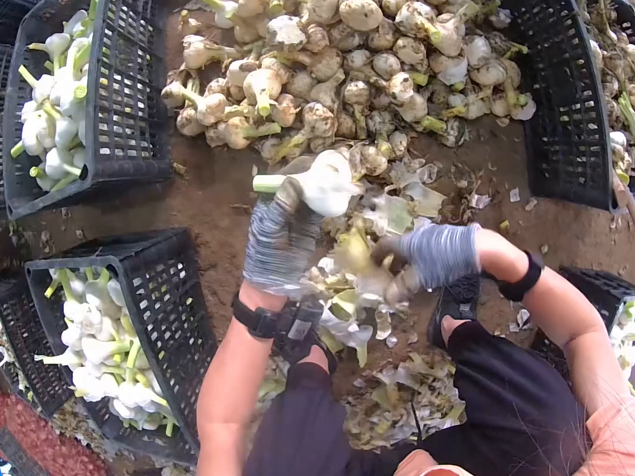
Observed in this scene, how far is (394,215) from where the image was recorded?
46.1cm

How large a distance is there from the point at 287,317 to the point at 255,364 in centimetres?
7.0

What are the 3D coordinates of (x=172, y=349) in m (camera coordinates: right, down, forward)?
(-0.245, 0.191, 0.428)

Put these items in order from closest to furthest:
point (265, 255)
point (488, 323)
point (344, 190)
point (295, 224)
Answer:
point (344, 190)
point (265, 255)
point (295, 224)
point (488, 323)

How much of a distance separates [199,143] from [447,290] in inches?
20.99

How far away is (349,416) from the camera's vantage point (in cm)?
59.2

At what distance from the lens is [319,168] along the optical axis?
9.91 inches

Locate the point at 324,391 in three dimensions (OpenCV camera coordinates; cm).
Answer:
(0.9, 21.4, 36.8)

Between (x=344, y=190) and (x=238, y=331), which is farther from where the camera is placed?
(x=238, y=331)

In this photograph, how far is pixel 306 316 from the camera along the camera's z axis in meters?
0.340

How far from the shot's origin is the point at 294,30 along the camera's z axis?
32.4cm

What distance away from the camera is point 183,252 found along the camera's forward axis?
20.24 inches

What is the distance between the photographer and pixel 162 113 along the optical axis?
0.474 meters

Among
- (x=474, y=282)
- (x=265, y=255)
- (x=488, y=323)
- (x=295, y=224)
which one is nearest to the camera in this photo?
(x=265, y=255)

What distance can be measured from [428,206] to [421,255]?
0.747 ft

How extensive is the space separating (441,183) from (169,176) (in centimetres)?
49.5

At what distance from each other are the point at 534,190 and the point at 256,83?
0.566m

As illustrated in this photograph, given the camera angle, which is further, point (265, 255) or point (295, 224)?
point (295, 224)

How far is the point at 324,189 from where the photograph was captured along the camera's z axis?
25.9 cm

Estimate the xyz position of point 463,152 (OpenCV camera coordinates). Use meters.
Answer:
(0.269, -0.156, 0.477)

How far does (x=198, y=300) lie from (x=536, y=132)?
2.490ft

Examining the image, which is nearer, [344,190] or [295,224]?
[344,190]

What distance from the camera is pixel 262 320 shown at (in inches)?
12.27
